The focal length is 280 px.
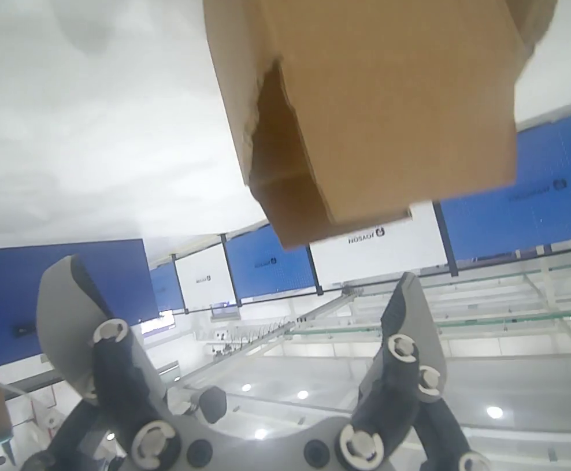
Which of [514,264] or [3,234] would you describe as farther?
[514,264]

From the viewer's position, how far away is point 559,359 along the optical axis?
4.26 m

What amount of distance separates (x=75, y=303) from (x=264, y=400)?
658.5 centimetres

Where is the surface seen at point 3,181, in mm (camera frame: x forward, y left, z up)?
(209, 237, 47)

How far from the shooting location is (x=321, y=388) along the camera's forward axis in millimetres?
5870

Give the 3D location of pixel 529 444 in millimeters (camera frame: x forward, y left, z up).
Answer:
(3291, -3189, -2676)

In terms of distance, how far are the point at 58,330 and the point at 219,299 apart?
454.7cm

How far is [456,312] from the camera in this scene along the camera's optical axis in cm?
530.5

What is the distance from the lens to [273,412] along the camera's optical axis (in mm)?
5520

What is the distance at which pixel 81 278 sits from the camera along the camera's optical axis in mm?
91

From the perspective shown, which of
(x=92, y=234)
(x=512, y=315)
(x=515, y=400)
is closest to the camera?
(x=92, y=234)

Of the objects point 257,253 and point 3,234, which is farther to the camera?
point 257,253

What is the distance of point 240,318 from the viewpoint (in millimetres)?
7113

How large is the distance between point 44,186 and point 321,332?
23.492ft

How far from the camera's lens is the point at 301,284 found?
3594 millimetres

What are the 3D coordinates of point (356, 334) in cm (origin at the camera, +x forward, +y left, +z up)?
(643.3, -166.5, -231.3)

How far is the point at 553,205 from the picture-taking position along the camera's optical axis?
228.9 cm

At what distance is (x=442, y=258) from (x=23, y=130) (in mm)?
3011

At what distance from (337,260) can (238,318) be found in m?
4.64

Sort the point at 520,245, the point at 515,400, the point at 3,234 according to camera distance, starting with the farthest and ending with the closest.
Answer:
the point at 515,400 → the point at 520,245 → the point at 3,234

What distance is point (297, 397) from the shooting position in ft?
19.27

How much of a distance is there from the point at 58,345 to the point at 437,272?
10.081 feet
